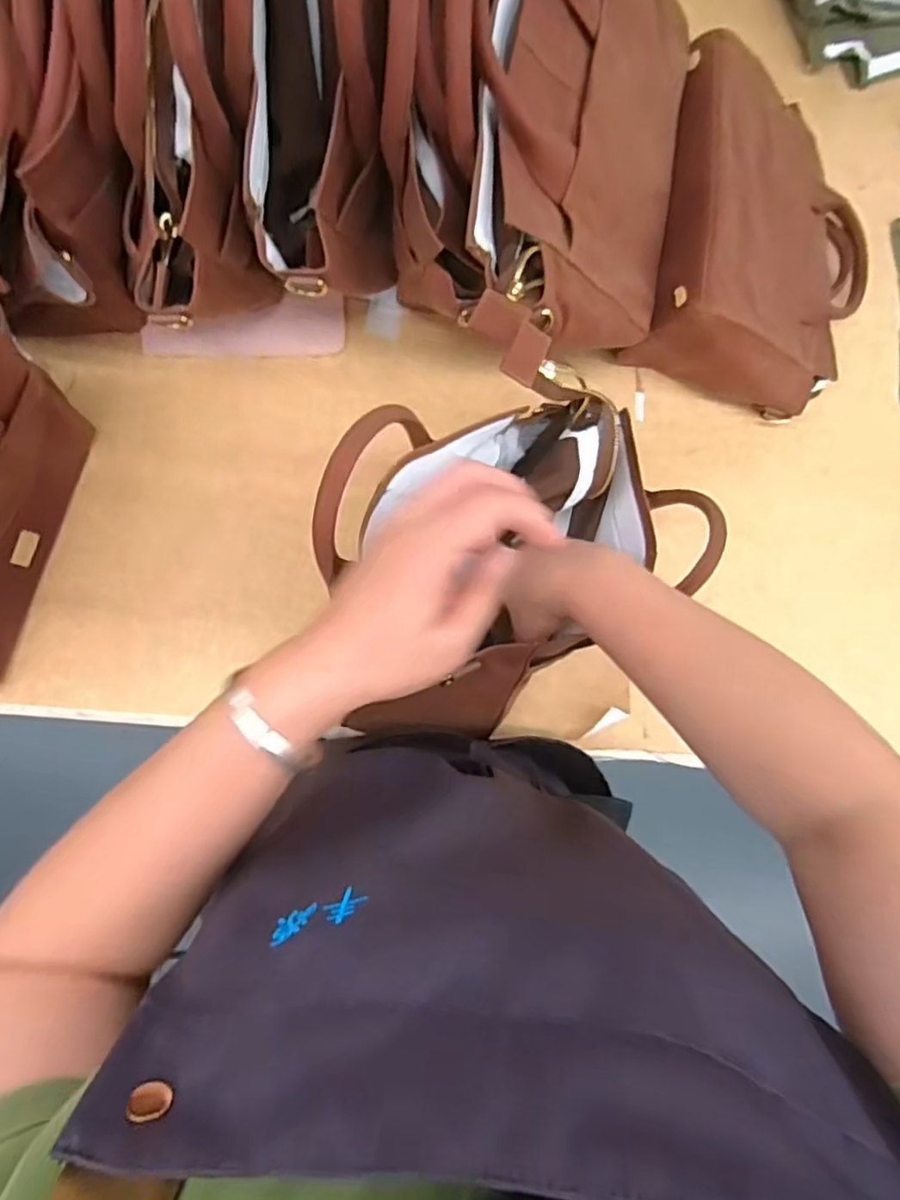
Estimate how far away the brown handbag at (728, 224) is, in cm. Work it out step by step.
Edge pixels: (740, 39), (661, 375)
Physical span ≈ 31.2 cm
Span in the image = √((740 - 661)² + (375 - 39)²) = 345 px
Focal length ≈ 630 px
Distance from the camera = focal length × physical span / span in the image = 630 × 31.2 / 345 = 57.0 cm
